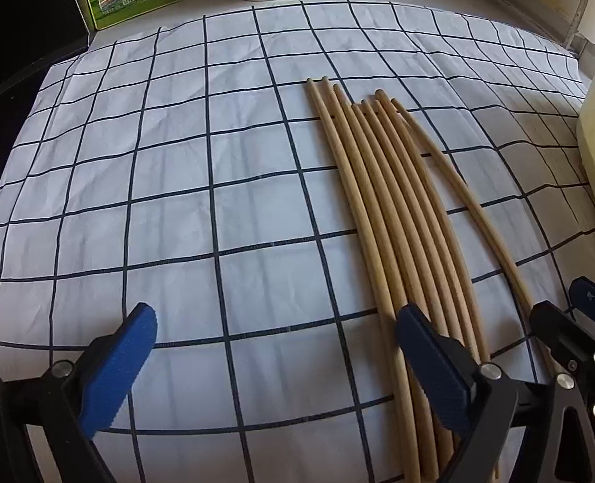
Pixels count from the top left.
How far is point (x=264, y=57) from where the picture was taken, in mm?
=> ~202 millimetres
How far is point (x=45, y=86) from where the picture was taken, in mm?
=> ~186 millimetres
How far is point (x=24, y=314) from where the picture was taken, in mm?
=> ~111 millimetres
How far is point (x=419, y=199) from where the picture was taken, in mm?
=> ~147 millimetres
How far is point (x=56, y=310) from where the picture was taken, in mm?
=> ~116 millimetres
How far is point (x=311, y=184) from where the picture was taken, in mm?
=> ~153 millimetres
